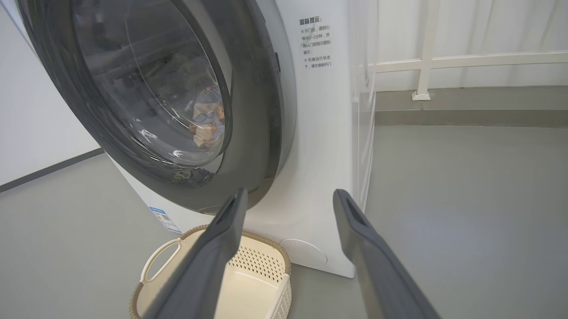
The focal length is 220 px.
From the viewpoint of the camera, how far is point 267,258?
441mm

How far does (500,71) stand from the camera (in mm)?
845

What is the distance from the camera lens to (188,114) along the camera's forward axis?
1.457 feet

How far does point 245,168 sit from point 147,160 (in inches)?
9.65

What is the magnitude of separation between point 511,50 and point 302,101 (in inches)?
40.07

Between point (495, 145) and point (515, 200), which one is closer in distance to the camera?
point (515, 200)

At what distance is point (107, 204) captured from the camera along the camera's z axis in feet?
2.921

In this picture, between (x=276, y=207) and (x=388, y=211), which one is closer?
(x=276, y=207)

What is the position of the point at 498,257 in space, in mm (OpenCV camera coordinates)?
(440, 201, 420)

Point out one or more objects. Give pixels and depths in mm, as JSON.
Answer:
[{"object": "raised grey kerb", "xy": [470, 99], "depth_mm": 831}]

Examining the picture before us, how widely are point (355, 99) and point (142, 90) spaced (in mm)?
409

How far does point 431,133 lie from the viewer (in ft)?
2.671

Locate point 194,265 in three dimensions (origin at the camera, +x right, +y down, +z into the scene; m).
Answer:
(-0.025, 0.030, 0.061)

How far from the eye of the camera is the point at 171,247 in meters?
0.609

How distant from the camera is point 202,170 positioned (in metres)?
0.362

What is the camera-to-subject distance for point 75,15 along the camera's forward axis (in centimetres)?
29.9

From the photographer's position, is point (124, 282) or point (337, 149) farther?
point (124, 282)

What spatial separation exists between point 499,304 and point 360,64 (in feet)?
1.571
